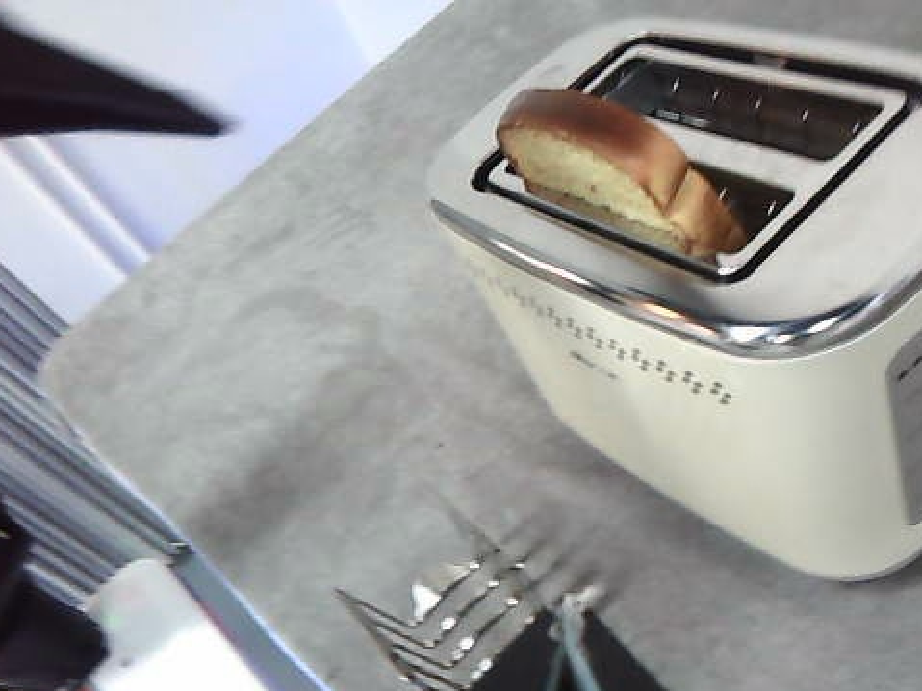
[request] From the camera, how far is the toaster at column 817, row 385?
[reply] Roughly 28.8 centimetres.
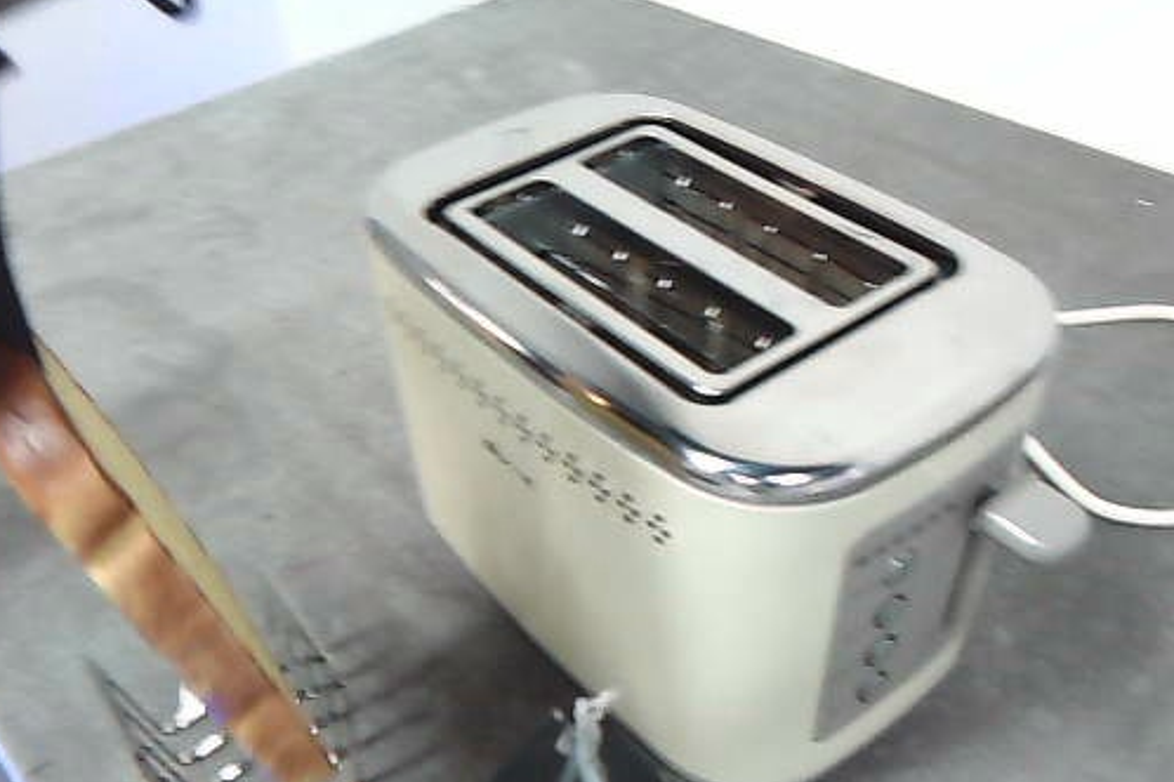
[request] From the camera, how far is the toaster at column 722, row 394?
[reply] Roughly 31.2 centimetres.
